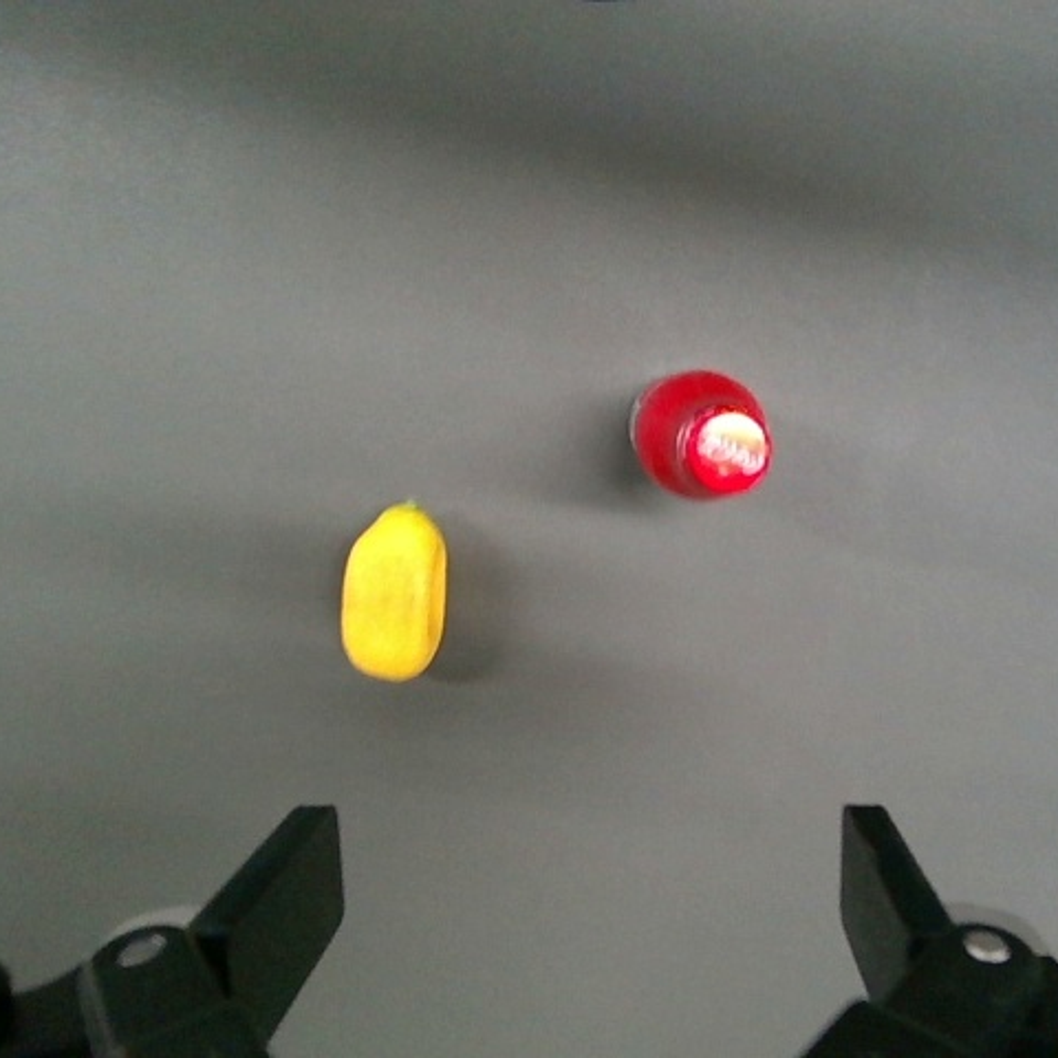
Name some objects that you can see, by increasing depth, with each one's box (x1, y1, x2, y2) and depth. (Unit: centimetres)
- red bottle: [630, 370, 771, 500]; 25.3 cm
- yellow mango: [342, 503, 447, 681]; 39.0 cm

